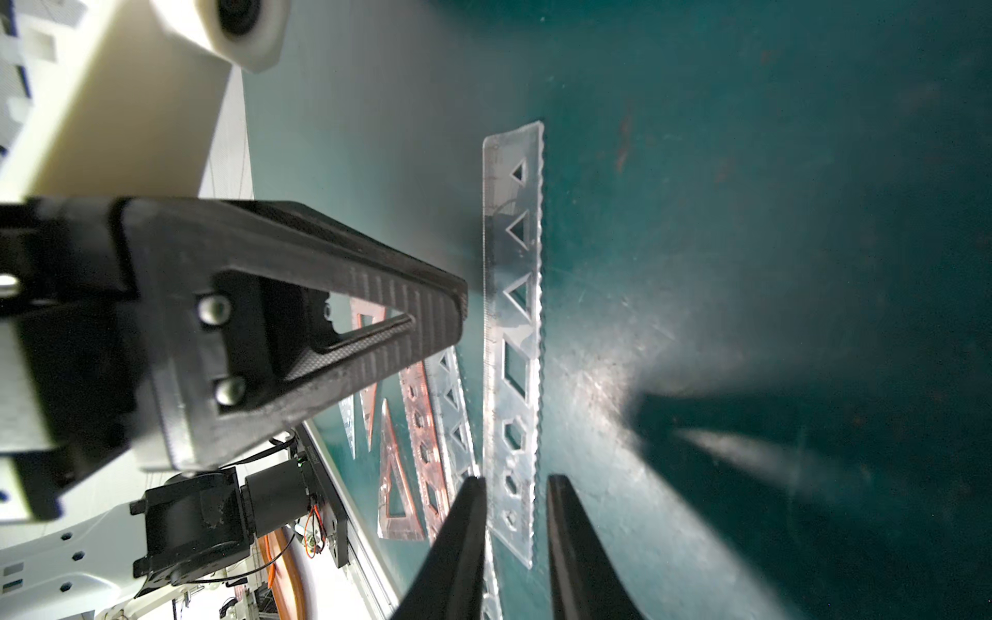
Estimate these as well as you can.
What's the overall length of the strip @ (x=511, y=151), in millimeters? 160 millimeters
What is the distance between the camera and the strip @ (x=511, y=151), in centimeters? 12.8 centimeters
